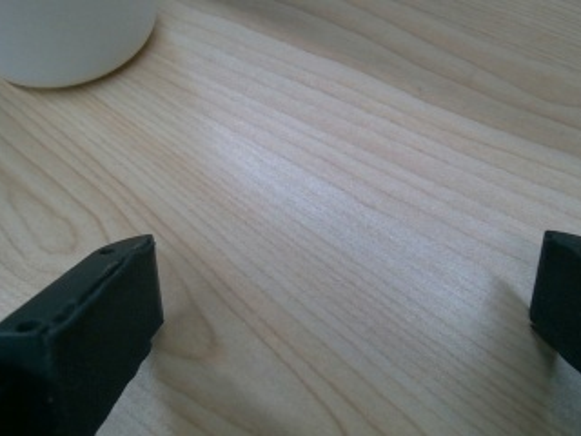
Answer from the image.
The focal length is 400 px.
(1) How far away from the viewer does the spot at pixel [538, 398] sit, in m? Digits only.
Solution: 0.086
(2) In this photo, does the spot at pixel [543, 40] lie less than 0.2 metres from the point the shot was taken from? True or false?
Solution: true
(3) depth of the spot at pixel [42, 99]
(in m) Digits only.
Solution: 0.139
(4) How far away from the viewer does the spot at pixel [333, 220] sit, in m? Digits only.
Solution: 0.110
(5) Tell me how far into the scene the spot at pixel [128, 391] sits, measured from the camera. (in m) Digits only.
Solution: 0.093
(6) i need the depth for the spot at pixel [147, 371]
(in m) Digits only.
Solution: 0.095
(7) What's the depth to the spot at pixel [106, 106], in m? Digits only.
Solution: 0.136
